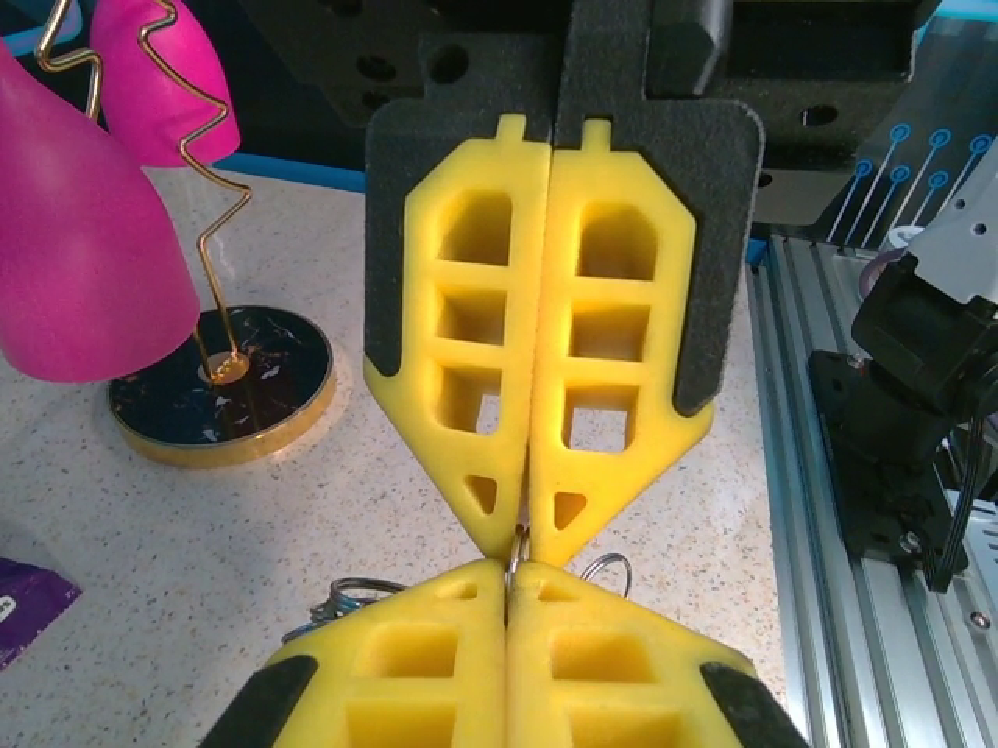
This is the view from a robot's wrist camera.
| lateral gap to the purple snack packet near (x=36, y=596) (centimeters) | left: 24.8 |
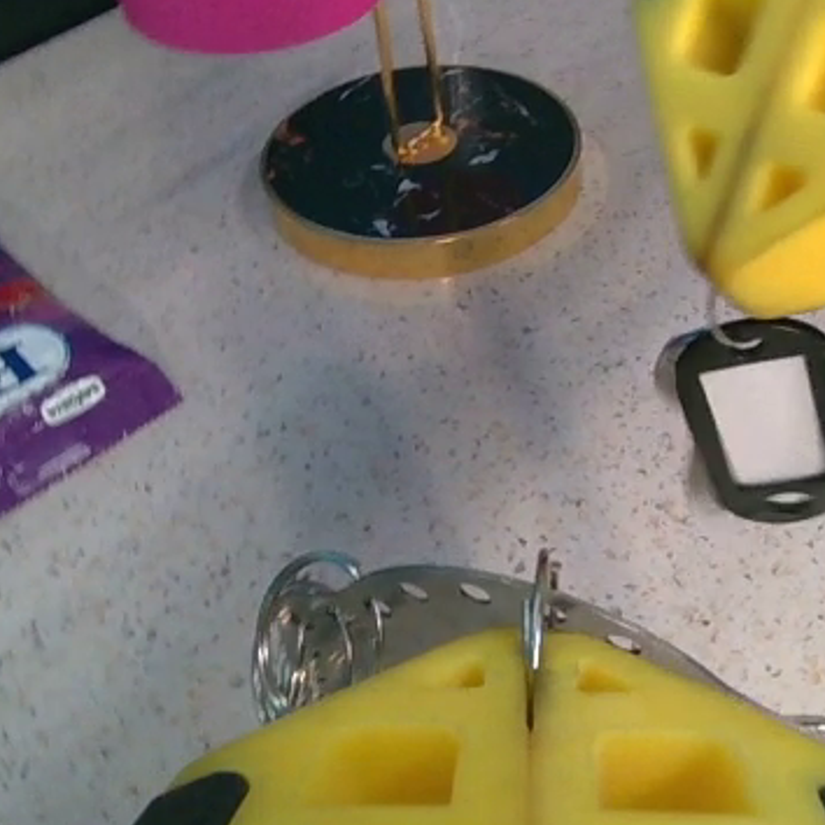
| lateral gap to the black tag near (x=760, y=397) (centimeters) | right: 2.9 |
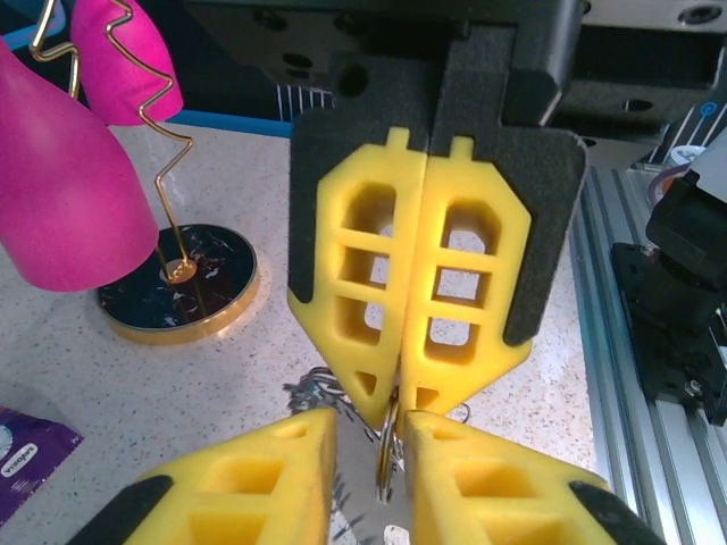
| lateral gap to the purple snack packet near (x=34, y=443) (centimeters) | left: 24.1 |
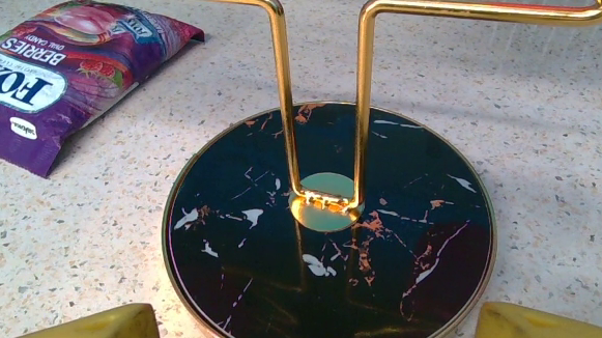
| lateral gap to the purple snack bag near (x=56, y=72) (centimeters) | left: 16.9 |
